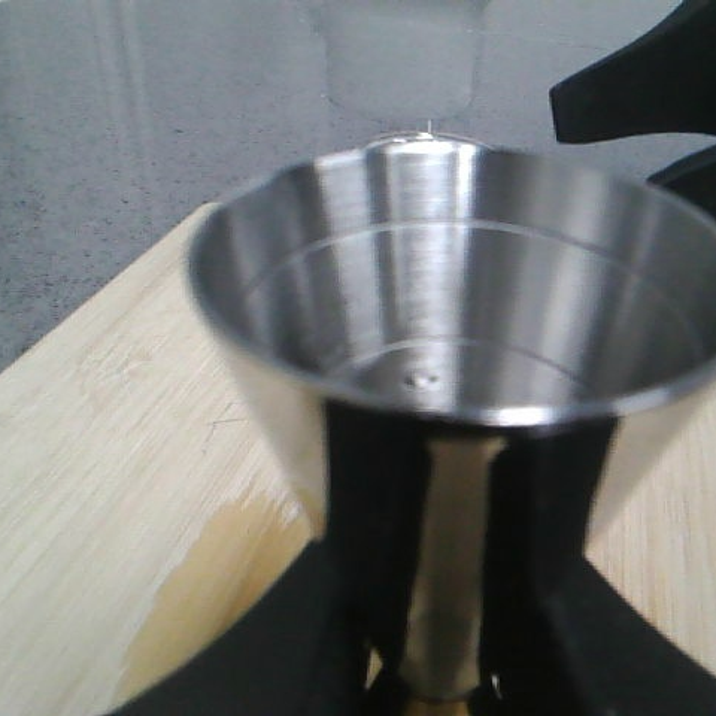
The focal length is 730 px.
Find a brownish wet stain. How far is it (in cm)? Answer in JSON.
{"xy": [249, 540], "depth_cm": 17.6}
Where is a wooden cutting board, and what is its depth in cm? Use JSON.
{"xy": [130, 513], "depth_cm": 18.0}
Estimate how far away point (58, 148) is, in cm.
39.6
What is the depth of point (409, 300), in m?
0.099
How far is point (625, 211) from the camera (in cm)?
8.3
